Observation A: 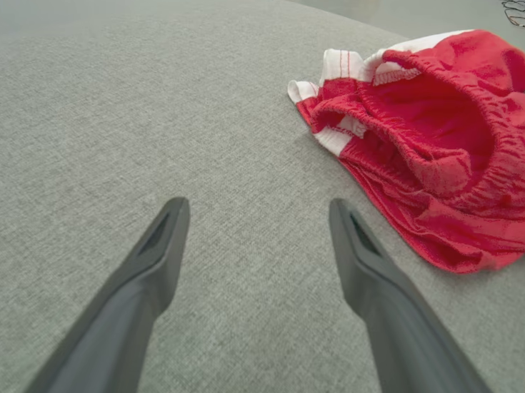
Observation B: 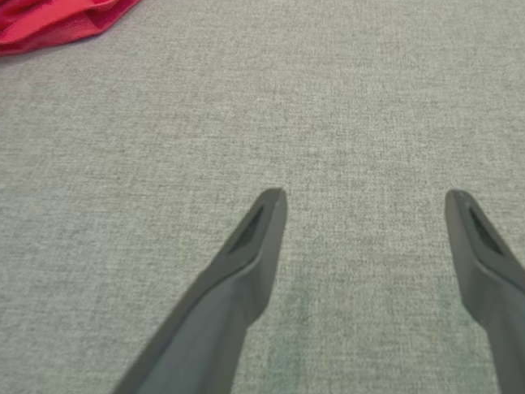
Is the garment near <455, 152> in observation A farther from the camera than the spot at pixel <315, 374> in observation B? yes
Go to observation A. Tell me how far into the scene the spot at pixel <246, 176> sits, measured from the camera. 175 mm
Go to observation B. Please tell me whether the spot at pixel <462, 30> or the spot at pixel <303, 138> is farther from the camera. the spot at pixel <462, 30>
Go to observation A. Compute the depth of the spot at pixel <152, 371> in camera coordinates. 105 mm
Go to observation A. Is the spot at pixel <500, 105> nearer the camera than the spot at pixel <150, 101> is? yes
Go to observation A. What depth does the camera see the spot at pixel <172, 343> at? 111 mm
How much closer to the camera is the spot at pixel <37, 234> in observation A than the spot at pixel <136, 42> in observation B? 92 mm
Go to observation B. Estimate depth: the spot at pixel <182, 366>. 65 mm
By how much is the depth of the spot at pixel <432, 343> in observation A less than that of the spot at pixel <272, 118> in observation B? 107 mm
